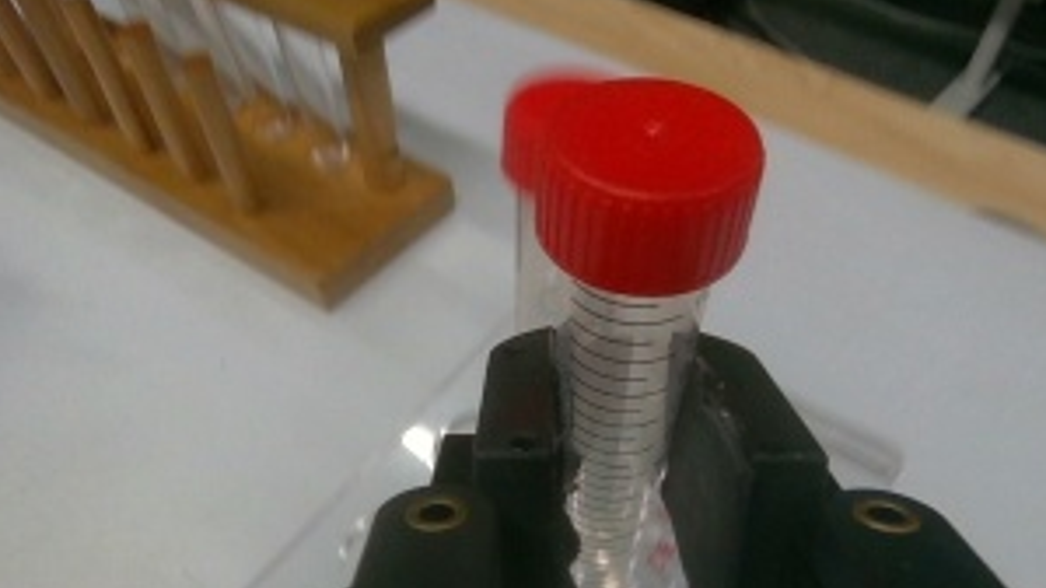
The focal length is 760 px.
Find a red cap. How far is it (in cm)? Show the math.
Position in the image: (652, 166)
Opposite edges: (623, 290), (671, 82)
Apparent span = sqrt((671 - 623)**2 + (290 - 82)**2) = 213 px
Real span ~ 1.7 cm
Depth = focal length * real span / apparent span = 760 * 1.7 / 213 = 6.1 cm
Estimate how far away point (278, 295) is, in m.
0.258
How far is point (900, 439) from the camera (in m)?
0.225
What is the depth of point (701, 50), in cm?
40.7
